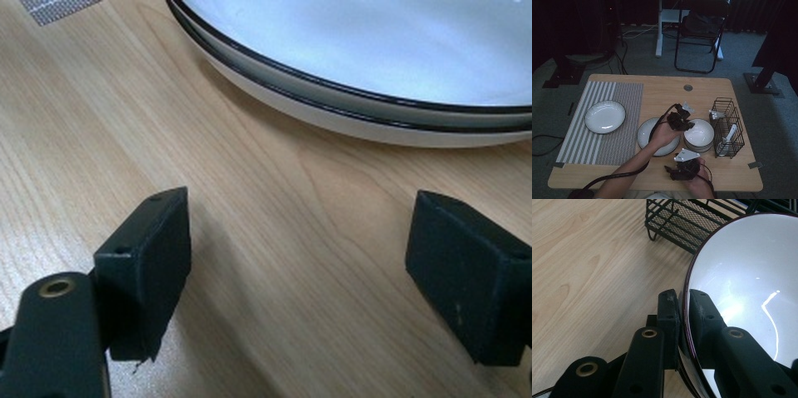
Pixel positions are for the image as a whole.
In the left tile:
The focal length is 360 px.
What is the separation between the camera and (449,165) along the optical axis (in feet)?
0.40

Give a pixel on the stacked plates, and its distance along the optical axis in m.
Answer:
(411, 75), 0.131 m

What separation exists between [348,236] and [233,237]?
0.113ft

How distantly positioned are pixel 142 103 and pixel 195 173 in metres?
0.04

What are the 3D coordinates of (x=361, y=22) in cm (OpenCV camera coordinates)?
(3.8, -7.1, 14.4)

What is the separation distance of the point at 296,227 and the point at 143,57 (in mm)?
98

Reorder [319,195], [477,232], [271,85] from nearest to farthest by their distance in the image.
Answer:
[477,232], [271,85], [319,195]

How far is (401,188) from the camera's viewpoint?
11.8 centimetres

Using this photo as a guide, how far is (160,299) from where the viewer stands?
0.236 ft

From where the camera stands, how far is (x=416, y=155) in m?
0.12

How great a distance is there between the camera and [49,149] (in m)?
0.12

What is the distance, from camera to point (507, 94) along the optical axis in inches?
4.73

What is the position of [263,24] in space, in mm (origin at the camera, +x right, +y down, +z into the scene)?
(-1, -67, 138)

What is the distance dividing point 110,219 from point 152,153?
27 mm

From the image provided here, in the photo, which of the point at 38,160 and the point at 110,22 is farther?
the point at 110,22

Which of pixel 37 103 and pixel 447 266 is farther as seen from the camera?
pixel 37 103

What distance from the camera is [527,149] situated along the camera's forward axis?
0.412ft

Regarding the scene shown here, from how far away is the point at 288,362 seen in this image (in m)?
0.09
